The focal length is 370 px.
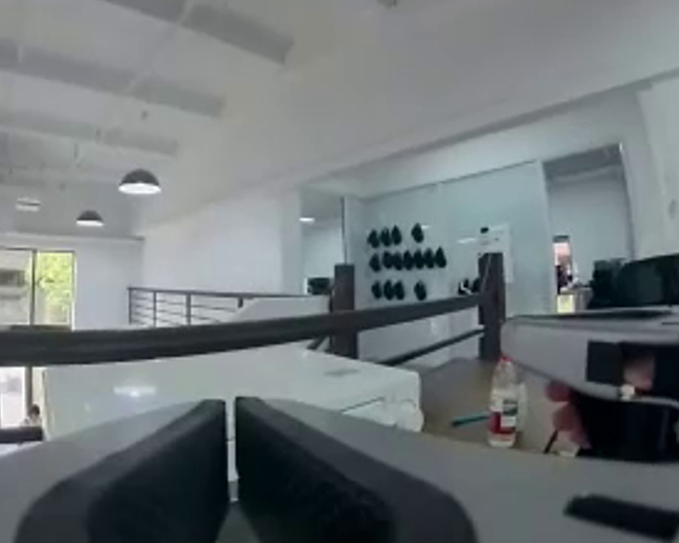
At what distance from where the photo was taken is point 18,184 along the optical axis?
4.217 meters

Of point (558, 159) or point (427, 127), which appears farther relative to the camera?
point (558, 159)

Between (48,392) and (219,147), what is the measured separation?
4.858 meters

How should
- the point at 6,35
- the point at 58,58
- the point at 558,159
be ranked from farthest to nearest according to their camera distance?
the point at 558,159
the point at 58,58
the point at 6,35

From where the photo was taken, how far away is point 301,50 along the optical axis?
11.566ft

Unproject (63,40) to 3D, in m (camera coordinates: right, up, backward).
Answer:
(-2.712, 2.343, -2.623)

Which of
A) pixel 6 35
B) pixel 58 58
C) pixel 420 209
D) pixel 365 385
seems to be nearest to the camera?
pixel 365 385

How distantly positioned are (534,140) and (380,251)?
8.281 ft

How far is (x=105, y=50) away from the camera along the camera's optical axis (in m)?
2.962

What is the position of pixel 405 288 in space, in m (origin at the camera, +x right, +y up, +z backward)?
(0.881, -0.238, -5.253)

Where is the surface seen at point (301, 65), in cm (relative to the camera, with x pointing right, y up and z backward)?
(-32.0, 220.0, -365.8)

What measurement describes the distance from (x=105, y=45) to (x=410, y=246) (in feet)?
14.630

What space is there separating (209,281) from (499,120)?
408.2 cm

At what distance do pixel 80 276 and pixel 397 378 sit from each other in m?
5.967

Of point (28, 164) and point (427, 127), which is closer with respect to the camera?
point (427, 127)

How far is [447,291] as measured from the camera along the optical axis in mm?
4870

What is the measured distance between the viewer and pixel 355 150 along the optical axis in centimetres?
331.9

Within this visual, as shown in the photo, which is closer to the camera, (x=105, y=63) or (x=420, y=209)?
(x=105, y=63)

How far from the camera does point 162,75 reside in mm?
3549

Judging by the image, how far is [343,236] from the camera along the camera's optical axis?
5324 millimetres

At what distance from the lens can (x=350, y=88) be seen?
3297mm

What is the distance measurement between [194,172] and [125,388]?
17.082 ft

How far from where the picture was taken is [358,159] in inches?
130.50
